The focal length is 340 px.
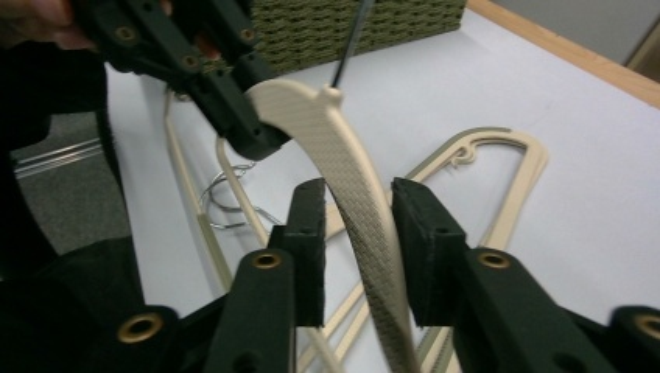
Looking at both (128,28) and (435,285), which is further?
(128,28)

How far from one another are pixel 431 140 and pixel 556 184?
0.107m

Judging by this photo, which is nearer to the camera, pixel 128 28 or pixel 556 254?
pixel 128 28

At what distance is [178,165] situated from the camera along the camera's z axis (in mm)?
290

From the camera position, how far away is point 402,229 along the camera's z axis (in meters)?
0.088

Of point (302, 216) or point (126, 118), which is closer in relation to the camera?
point (302, 216)

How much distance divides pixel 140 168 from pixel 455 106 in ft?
0.992

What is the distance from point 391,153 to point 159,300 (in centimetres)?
21.1

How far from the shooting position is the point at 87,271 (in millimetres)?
331

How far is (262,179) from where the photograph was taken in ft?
0.918

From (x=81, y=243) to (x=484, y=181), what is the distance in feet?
3.772

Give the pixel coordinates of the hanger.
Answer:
(354, 195)

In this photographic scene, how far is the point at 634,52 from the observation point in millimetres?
1148

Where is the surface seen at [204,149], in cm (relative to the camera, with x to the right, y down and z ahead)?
(-11.2, -3.3, 30.3)

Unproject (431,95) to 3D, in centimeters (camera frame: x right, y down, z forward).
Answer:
(10.8, -9.6, 35.6)

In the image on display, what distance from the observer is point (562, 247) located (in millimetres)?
239

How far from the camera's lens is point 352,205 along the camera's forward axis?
3.61 inches

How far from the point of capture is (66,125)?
1341 mm
